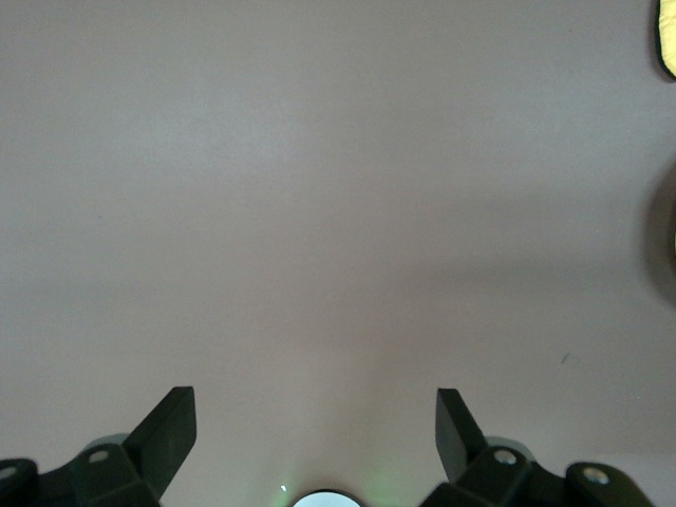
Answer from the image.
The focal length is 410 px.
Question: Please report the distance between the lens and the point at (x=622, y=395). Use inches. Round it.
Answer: about 25 in

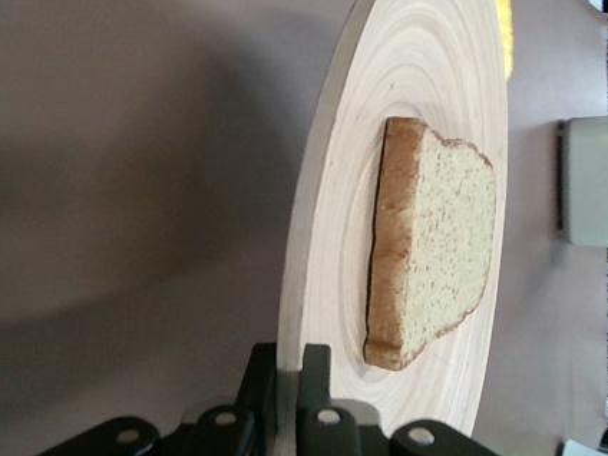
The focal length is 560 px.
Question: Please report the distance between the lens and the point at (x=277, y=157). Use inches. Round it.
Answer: about 14 in

